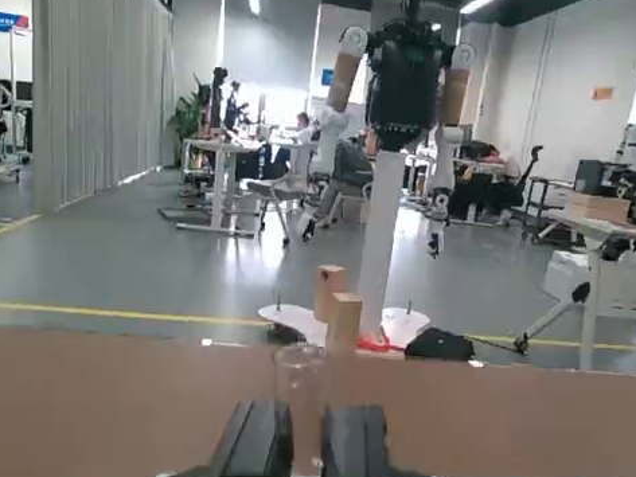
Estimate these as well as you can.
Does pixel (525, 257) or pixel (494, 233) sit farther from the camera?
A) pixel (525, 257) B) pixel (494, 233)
B
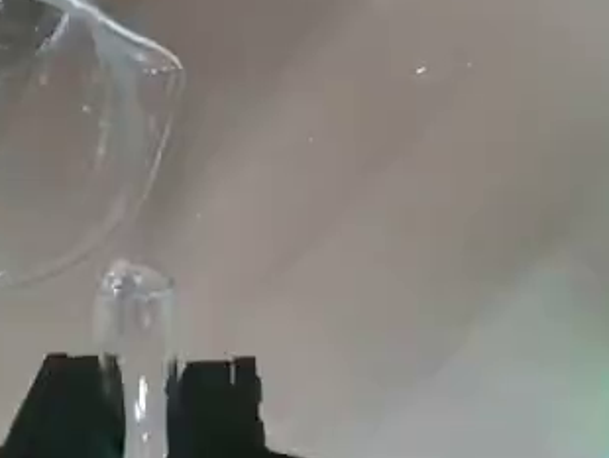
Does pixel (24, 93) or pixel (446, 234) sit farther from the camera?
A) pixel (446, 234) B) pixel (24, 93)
A
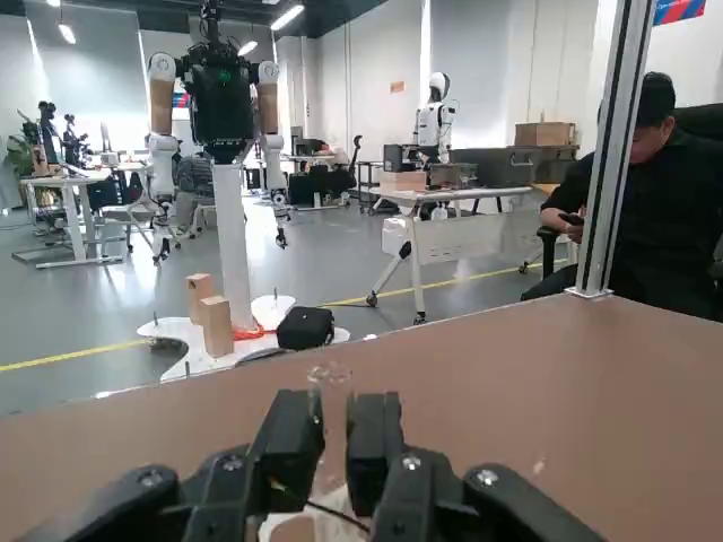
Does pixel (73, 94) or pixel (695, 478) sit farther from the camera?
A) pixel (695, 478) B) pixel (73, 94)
B
